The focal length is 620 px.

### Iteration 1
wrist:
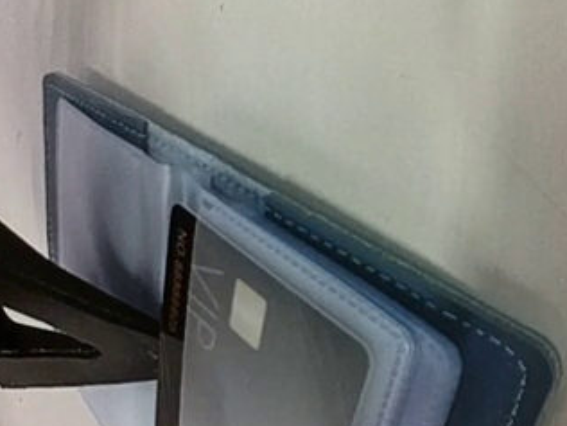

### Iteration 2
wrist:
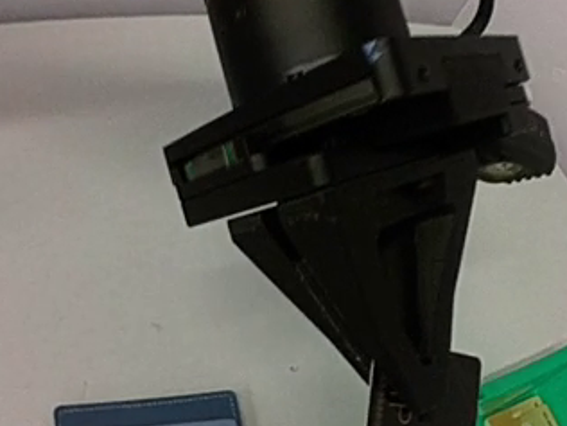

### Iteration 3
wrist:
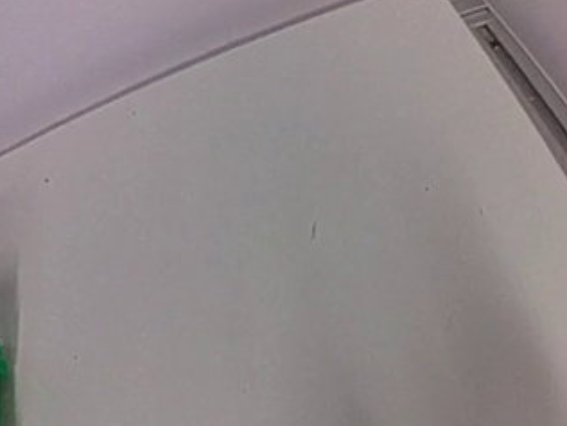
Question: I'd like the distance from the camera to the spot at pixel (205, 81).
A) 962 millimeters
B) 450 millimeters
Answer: B

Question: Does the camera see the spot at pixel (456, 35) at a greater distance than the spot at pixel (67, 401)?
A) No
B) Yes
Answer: B

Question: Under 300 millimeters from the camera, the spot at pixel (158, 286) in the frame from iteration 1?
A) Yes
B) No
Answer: A

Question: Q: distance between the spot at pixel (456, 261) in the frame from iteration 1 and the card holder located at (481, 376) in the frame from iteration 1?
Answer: 17 millimeters.

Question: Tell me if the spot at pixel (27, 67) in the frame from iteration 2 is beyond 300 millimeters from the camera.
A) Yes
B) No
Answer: A

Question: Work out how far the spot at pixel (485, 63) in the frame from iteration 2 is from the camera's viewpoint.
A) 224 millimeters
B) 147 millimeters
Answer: B

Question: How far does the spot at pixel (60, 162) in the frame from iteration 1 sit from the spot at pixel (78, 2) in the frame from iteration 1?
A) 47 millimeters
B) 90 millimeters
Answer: A

